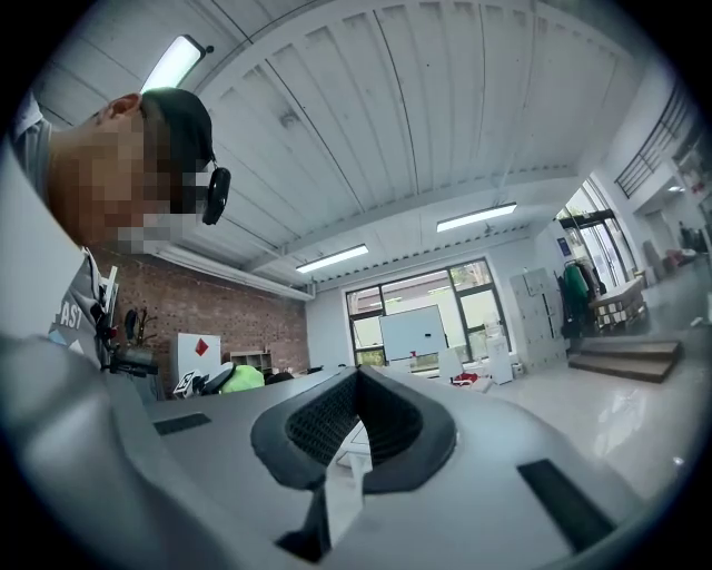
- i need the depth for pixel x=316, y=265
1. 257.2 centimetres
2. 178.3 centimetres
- 1
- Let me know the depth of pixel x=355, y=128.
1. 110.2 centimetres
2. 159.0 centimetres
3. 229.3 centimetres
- 1
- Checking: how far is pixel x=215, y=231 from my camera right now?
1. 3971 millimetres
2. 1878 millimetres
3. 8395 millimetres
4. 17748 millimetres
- 2
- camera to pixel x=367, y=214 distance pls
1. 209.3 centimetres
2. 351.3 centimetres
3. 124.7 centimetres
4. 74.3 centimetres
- 1
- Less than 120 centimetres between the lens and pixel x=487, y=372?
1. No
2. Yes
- 1
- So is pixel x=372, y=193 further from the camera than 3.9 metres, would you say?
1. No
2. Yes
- 1
